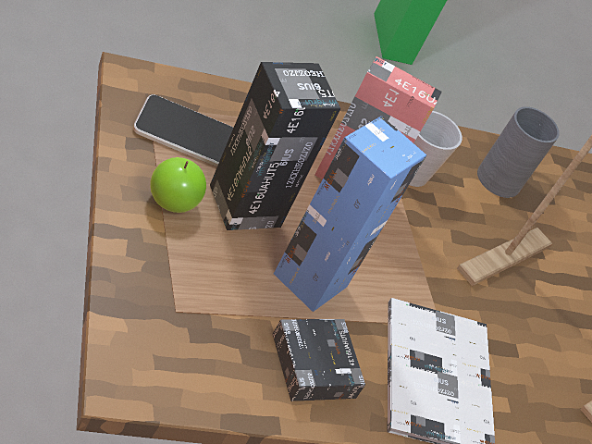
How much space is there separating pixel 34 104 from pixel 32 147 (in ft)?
0.449

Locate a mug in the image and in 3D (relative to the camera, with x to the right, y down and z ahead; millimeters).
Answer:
(517, 152), at (291, -92, 1459)

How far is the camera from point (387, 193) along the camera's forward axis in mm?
1136

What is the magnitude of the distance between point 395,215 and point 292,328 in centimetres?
27.9

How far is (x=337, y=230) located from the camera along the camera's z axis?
1185mm

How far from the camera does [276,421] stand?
1.154 metres

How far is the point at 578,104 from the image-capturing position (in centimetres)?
331.9

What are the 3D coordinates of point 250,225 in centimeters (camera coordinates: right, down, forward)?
(-5.4, 0.4, 130.9)

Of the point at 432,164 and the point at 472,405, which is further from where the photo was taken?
the point at 432,164

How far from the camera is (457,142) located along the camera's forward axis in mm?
1430

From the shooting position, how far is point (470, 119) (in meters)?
3.091

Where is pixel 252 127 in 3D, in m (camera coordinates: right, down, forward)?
(-0.047, -0.105, 1.225)

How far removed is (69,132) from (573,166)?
1.507 metres

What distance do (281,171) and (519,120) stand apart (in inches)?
16.10

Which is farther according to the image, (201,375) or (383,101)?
(383,101)

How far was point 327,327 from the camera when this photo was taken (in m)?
1.221

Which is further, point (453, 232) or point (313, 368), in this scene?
point (453, 232)

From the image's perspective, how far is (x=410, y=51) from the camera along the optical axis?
3.122m
